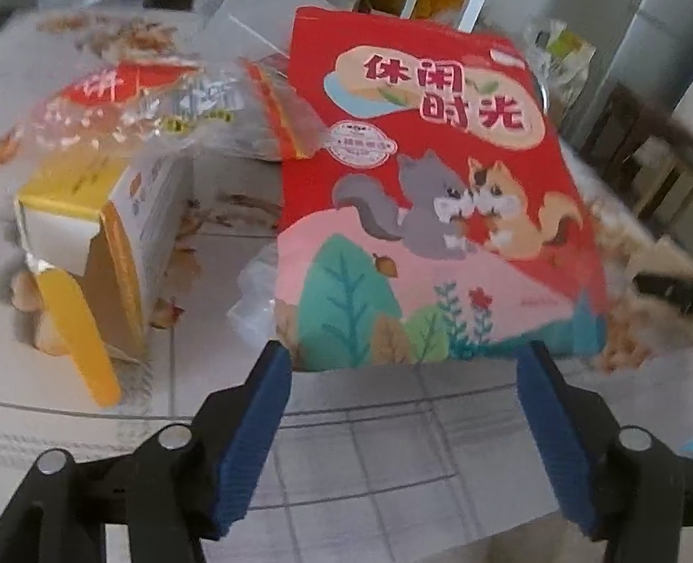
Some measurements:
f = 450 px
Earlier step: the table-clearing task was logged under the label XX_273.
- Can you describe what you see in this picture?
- A cluttered table with a checked covering holds packaging decorated with cartoon squirrels, an opened carton and some clear plastic wrapping, with my gripper fingers in the foreground.
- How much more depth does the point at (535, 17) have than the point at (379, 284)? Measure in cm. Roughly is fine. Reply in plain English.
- 170 centimeters farther.
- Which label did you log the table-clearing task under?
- I logged it under the label XX_273.
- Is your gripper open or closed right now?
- It is open.
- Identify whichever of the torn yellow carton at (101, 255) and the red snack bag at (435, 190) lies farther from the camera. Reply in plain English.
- The red snack bag is further.
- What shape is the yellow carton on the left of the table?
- It is a rectangular box with an open end.
